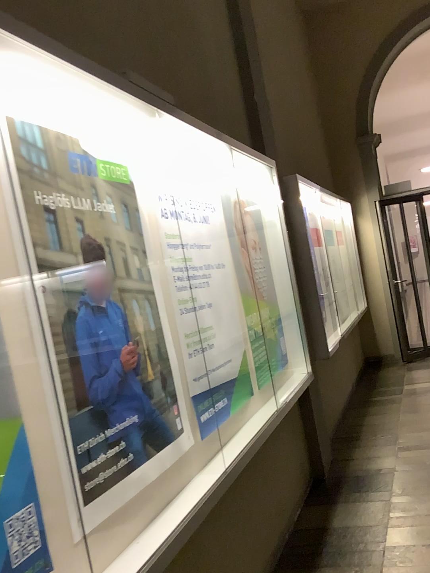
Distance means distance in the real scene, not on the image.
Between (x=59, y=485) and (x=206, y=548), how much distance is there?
3.53ft

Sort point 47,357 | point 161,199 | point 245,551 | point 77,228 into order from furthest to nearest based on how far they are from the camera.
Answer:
point 245,551
point 161,199
point 77,228
point 47,357

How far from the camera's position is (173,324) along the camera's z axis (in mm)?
2458

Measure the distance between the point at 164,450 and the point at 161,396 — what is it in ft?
0.65

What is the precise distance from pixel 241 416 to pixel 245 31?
2.77m

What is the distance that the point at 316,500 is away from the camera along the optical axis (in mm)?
3991

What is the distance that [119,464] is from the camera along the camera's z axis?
1.88 metres

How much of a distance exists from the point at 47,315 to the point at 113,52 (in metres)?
1.27

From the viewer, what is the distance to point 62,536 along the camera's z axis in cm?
157

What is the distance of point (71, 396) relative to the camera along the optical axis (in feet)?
5.73

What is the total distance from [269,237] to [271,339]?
0.65 metres

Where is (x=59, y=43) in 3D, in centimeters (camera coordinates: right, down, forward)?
(-50, -78, 207)

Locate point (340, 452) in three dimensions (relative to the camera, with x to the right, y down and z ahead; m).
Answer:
(0.96, 1.27, 4.78)

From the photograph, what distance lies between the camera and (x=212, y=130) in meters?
3.20

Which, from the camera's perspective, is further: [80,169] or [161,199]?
[161,199]

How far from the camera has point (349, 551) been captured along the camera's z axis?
3.19 m

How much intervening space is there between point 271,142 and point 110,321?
9.78 ft

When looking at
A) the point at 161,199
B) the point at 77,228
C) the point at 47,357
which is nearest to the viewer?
the point at 47,357

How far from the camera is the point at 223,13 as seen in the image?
167 inches

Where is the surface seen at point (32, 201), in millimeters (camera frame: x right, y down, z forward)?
(-485, -225, 1719)

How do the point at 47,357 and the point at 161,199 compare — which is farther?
the point at 161,199

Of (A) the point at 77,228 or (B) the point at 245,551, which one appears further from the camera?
(B) the point at 245,551

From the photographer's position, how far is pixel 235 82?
4.25m
